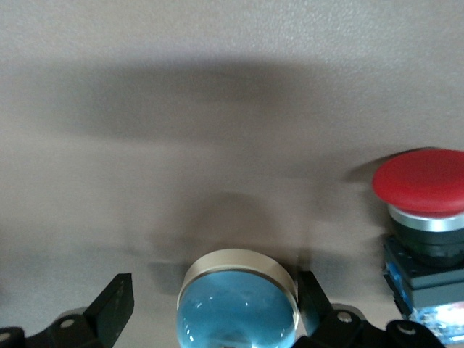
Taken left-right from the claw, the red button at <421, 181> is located 7.5cm right.
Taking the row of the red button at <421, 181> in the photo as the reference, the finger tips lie below it.
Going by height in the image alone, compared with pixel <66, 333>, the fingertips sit higher.
